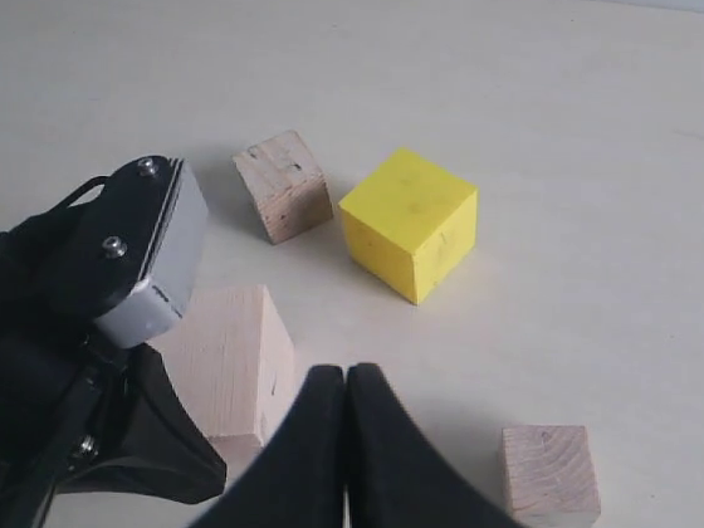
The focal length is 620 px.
point (288, 108)–point (478, 34) distance (cm)	17.7
closer one (point (135, 32), point (627, 389))	point (627, 389)
point (406, 492) observed depth (cm)	7.6
point (478, 34) camera range (cm)	53.4
point (341, 409) distance to camera (cm)	9.9
straight-line distance point (341, 409) to point (135, 32) (cm)	61.2
